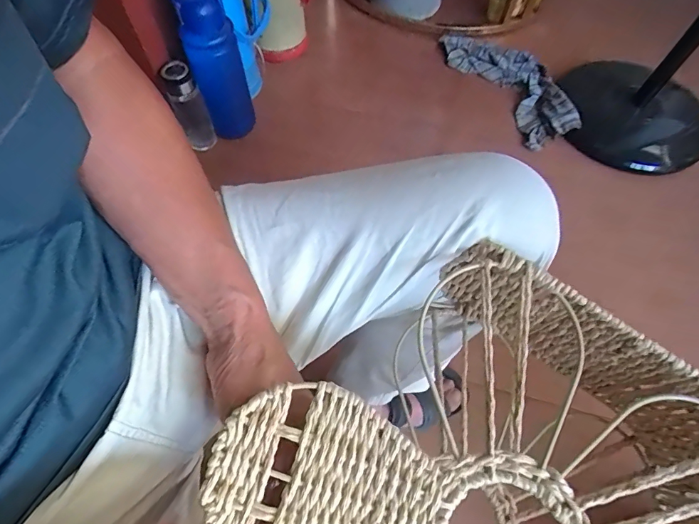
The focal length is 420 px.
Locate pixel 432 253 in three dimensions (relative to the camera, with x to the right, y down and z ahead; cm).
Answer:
(6.4, -0.7, 32.1)

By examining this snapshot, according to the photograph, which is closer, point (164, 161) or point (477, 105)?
point (164, 161)

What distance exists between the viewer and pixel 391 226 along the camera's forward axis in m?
0.326

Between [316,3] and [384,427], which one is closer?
[384,427]

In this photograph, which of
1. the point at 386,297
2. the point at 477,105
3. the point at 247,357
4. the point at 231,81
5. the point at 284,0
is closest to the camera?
the point at 247,357

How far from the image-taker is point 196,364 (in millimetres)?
334

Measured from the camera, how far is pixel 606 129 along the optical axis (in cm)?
117.0

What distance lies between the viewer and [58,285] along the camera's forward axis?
9.84 inches

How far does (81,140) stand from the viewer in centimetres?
23.9

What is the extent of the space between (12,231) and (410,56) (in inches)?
50.19

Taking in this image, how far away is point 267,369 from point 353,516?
0.340 feet

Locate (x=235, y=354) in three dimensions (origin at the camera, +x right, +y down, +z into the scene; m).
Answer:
(-0.079, 0.064, 0.288)

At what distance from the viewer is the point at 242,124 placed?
2.956ft

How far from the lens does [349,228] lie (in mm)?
336

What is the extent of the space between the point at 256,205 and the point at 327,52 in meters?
1.058

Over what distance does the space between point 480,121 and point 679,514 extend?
1.057 meters

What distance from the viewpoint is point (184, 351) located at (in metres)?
0.331

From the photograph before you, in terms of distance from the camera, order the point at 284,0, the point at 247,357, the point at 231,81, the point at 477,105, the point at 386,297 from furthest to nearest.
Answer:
the point at 477,105
the point at 284,0
the point at 231,81
the point at 386,297
the point at 247,357

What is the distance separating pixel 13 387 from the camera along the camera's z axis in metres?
0.221

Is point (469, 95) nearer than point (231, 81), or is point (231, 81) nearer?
point (231, 81)

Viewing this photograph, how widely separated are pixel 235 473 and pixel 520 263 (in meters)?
0.231

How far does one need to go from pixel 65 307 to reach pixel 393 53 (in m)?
1.297

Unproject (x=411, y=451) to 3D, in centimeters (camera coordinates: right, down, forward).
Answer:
(3.8, 11.6, 25.5)
